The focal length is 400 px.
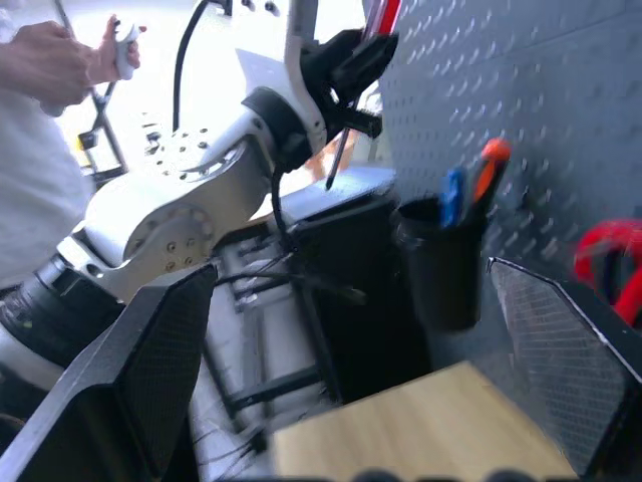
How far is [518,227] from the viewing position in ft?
1.108

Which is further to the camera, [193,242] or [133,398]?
[193,242]

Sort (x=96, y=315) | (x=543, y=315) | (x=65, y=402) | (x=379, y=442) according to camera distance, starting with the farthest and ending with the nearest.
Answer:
(x=379, y=442) → (x=96, y=315) → (x=543, y=315) → (x=65, y=402)

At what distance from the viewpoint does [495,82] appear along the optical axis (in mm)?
315

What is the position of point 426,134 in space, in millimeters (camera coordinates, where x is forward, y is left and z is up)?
(453, -127, 122)

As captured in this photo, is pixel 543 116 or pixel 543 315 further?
pixel 543 116

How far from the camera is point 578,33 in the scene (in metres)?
0.234

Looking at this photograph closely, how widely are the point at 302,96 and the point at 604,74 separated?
0.174 m

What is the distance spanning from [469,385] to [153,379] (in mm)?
525

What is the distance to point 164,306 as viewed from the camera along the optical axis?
0.076 m

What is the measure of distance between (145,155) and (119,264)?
0.066m

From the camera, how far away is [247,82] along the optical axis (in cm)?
22.9

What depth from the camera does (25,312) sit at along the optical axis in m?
0.195

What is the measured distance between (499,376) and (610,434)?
1.523 feet

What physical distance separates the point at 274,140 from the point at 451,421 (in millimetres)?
409

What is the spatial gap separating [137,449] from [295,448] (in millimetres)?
490

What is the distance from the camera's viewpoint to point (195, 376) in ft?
0.295

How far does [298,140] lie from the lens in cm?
22.5

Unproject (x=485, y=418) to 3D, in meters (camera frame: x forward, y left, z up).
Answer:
(0.456, -0.197, -0.207)

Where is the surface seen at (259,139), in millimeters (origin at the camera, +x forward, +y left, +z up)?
(217, 31, 55)

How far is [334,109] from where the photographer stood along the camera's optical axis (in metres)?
0.249

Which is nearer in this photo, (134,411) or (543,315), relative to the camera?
(134,411)

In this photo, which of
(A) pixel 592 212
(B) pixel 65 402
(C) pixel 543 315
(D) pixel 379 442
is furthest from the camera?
(D) pixel 379 442
